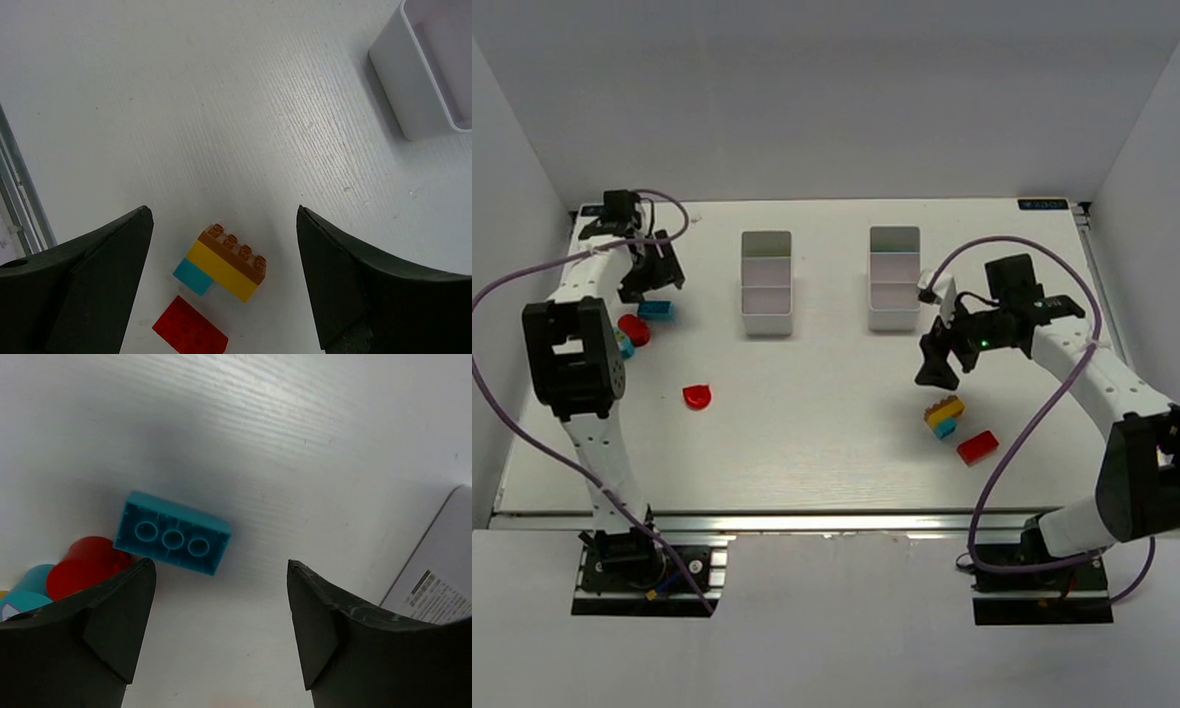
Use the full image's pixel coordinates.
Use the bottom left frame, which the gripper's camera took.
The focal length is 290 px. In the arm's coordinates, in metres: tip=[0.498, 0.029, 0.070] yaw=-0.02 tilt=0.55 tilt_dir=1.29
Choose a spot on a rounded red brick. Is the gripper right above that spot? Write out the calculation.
Rounded red brick: pixel (81, 569)
Spot straight below the gripper: (213, 541)
Gap right in the picture: about -0.077 m
Gap up in the picture: about -0.009 m
Picture right, in the arm's axes = (cos(yaw), sin(yaw)) = (cos(-0.02), sin(-0.02)) = (1.000, -0.020)
Picture up, in the arm's axes = (-sin(yaw), cos(yaw)) = (0.020, 1.000)
Move = gap right * picture right + gap up * picture up = -0.077 * (1.000, -0.020) + (-0.009) * (0.020, 1.000) = (-0.077, -0.007) m
Target = tip + move = (0.498, 0.029) + (-0.077, -0.007) = (0.421, 0.022) m
Distance to move = sqrt((-0.077)^2 + (-0.007)^2) = 0.077 m
Lined up (within 0.02 m)? 0.077 >= 0.02, so no
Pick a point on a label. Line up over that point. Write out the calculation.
Label: pixel (435, 576)
Spot straight below the gripper: (213, 541)
Gap right in the picture: about 0.160 m
Gap up in the picture: about -0.034 m
Picture right, in the arm's axes = (cos(yaw), sin(yaw)) = (cos(-0.02), sin(-0.02)) = (1.000, -0.020)
Picture up, in the arm's axes = (-sin(yaw), cos(yaw)) = (0.020, 1.000)
Move = gap right * picture right + gap up * picture up = 0.160 * (1.000, -0.020) + (-0.034) * (0.020, 1.000) = (0.159, -0.037) m
Target = tip + move = (0.498, 0.029) + (0.159, -0.037) = (0.657, -0.008) m
Distance to move = sqrt(0.159^2 + (-0.037)^2) = 0.163 m
Lined up already (within 0.02 m)? 0.163 >= 0.02, so no
